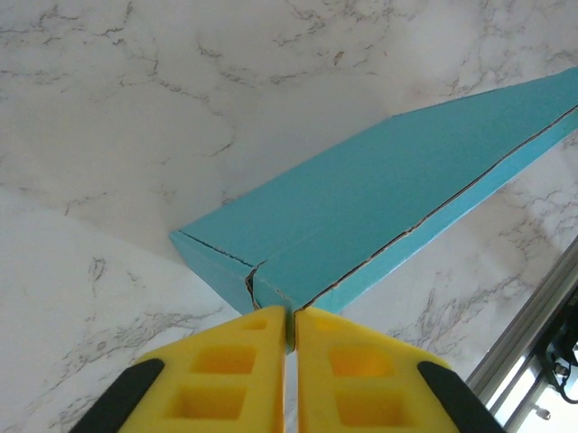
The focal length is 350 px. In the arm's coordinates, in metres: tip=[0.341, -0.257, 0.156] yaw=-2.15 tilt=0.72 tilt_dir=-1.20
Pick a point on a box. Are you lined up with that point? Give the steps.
Box: pixel (259, 261)
Where the gripper would land, going straight down: (252, 304)
Gap right in the picture ≈ 0.004 m
Gap up in the picture ≈ 0.014 m
Picture right, in the arm's axes = (cos(yaw), sin(yaw)) = (cos(-2.15), sin(-2.15)) = (-0.547, -0.837)
Picture up, in the arm's axes = (-sin(yaw), cos(yaw)) = (0.837, -0.547)
Move = gap right × picture right + gap up × picture up = 0.004 × (-0.547, -0.837) + 0.014 × (0.837, -0.547) = (0.010, -0.011) m
Goal = tip + move = (0.341, -0.257) + (0.010, -0.011) = (0.351, -0.268) m
Distance to move = √(0.010² + (-0.011)²) = 0.015 m
Lined up (within 0.02 m)? 0.015 < 0.02, so yes
